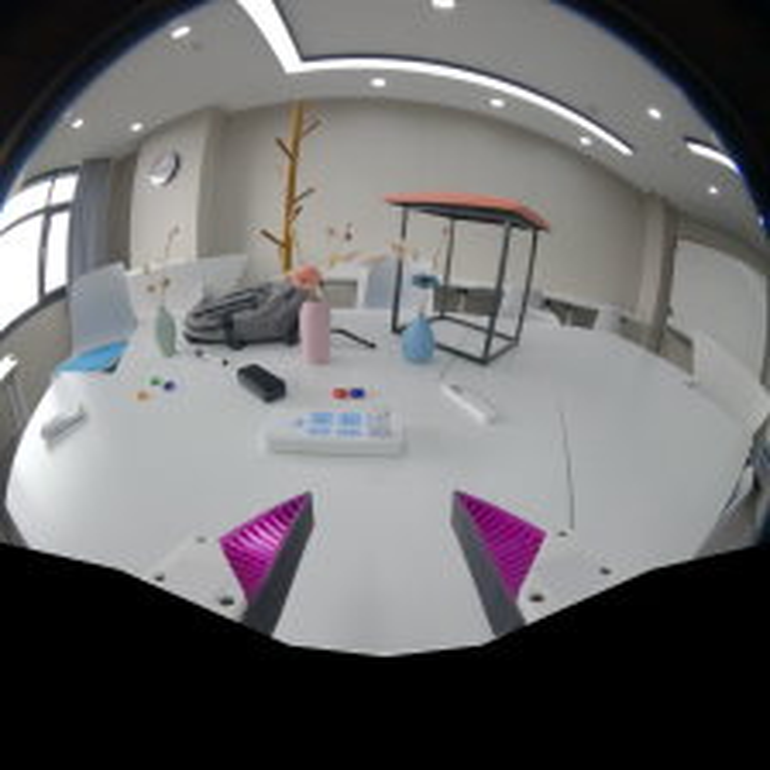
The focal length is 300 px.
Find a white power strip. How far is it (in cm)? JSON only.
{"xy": [317, 431], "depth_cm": 44.2}
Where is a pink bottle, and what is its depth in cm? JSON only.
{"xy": [314, 317], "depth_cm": 68.3}
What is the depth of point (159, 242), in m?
2.12
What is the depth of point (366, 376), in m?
0.70
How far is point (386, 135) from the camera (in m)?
2.22
